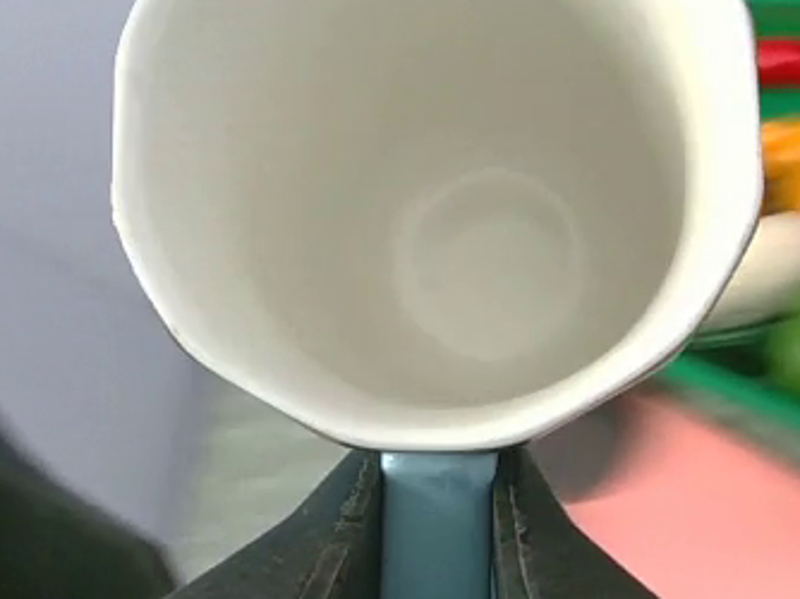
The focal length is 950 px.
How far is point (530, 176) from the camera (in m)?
0.17
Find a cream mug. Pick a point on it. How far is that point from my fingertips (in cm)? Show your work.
Where the fingertips would meet: at (439, 464), depth ≈ 14.9 cm
Cream mug: at (441, 173), depth ≈ 16.9 cm
Ahead = object depth - fingertip depth = 16.9 - 14.9 = 2.0 cm
Right of the fingertips ≈ 0.0 cm
Down from the fingertips ≈ -4.9 cm
Distance = sqrt(ahead^2 + right^2 + down^2) = sqrt(2.0^2 + 0.0^2 + (-4.9)^2) = 5.3 cm
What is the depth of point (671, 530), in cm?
52.7
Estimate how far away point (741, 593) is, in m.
0.48
